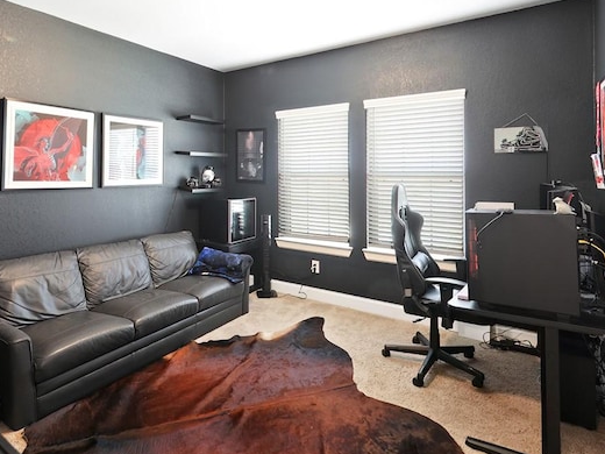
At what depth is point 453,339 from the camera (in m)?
3.47

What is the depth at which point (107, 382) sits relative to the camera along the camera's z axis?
254cm

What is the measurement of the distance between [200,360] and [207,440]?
952mm

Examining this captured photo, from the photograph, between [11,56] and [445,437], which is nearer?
[445,437]

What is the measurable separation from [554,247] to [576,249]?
0.26 ft

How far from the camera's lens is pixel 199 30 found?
361cm

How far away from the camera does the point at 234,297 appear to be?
3.80 metres

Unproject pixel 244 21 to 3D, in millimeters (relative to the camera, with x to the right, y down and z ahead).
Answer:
(-513, -1803, 3436)

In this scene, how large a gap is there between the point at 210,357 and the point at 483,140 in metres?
2.95

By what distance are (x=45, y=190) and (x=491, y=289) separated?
337 centimetres

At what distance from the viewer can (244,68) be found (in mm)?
4837

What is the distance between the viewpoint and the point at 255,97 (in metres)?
4.80

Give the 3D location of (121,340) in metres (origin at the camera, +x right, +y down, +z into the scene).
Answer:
(-1.25, 0.78, 2.60)

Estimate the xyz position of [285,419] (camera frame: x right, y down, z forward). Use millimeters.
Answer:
(-102, 1117, 2240)

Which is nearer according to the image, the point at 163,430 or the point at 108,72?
the point at 163,430

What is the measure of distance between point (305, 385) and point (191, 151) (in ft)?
9.72

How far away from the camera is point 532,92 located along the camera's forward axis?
3313 millimetres

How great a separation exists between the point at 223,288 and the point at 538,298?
2562 mm

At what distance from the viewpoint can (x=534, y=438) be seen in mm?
2174

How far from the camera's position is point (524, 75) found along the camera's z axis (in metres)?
3.34

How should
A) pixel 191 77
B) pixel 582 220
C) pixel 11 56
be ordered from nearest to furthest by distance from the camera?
pixel 582 220, pixel 11 56, pixel 191 77

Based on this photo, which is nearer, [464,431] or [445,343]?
[464,431]

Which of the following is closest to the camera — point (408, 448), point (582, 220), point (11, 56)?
point (408, 448)
